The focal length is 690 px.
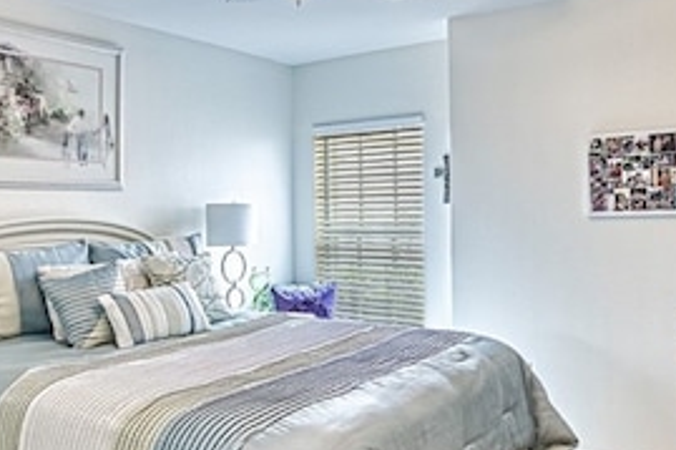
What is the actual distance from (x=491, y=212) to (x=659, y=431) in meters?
1.45

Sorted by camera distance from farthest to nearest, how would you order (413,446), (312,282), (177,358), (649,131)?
(312,282)
(649,131)
(177,358)
(413,446)

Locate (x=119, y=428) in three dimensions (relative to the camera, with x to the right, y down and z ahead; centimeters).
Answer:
(-64, 60, 209)

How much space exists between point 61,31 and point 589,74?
2.85 metres

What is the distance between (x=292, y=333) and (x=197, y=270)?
768 millimetres

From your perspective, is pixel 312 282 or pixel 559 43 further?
pixel 312 282

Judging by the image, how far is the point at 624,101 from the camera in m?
3.50

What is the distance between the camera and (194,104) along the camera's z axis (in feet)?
15.0

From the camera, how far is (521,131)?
385 cm

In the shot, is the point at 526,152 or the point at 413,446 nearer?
the point at 413,446

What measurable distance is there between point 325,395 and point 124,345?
113 centimetres

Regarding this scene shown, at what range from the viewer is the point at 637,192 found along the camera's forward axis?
11.4 feet

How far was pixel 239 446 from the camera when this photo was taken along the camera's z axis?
6.17 feet

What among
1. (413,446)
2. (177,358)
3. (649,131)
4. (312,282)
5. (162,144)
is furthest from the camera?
(312,282)

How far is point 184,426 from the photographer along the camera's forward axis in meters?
2.01

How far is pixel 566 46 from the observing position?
3.68m

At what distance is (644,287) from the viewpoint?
11.4 feet

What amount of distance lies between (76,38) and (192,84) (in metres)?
0.86

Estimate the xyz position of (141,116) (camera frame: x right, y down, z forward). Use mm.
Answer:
(-1176, -657, 4231)

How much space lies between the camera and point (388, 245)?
4.92 m

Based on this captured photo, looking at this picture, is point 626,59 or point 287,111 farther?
point 287,111

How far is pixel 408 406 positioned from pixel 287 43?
311 centimetres

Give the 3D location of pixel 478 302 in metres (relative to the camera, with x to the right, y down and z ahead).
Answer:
(0.85, 0.46, 4.04)
